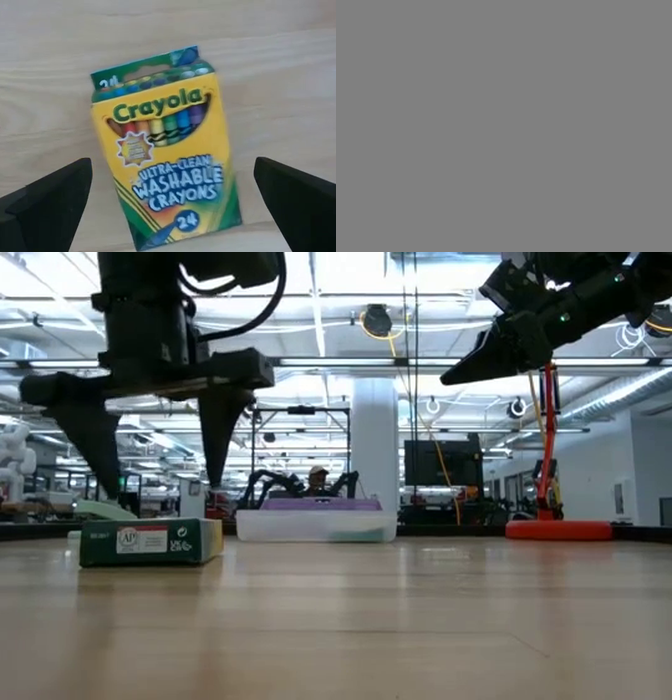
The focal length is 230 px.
the crayon box at column 162, row 144 distance to camera (centimetres)	14
farther-by pixel column 152, row 180 vs pixel column 322, row 198 (centimetres)	7
camera range to pixel column 143, row 99 (centimetres)	13
lens-to-pixel column 218, row 70 distance (centimetres)	16
nearer of pixel column 48, row 176 and pixel column 258, row 75	pixel column 48, row 176
